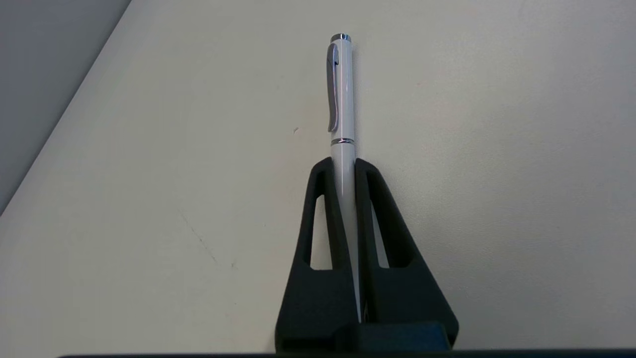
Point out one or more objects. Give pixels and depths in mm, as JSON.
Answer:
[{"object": "pen", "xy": [343, 100], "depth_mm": 136}]

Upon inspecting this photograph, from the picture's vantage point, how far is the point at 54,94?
198mm

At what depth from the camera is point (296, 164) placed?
14.3 centimetres

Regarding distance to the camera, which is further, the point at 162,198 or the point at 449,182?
the point at 162,198

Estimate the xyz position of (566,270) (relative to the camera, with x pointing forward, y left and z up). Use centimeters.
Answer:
(10.4, -8.0, -2.9)

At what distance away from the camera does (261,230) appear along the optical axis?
14.1 centimetres

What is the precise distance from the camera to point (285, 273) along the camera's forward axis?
133 mm

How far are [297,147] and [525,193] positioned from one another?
0.092 metres

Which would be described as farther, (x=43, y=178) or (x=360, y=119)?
(x=43, y=178)

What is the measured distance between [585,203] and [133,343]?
0.192 meters

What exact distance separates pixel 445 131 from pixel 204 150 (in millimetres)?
113

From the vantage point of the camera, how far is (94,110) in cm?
19.4

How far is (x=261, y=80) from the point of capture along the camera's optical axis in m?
0.161

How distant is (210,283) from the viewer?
0.142m

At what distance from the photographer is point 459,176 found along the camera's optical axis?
12.1cm

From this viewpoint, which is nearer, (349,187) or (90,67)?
(349,187)

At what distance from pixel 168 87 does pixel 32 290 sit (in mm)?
133

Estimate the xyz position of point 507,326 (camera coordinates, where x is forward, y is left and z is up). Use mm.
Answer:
(105, -61, -47)
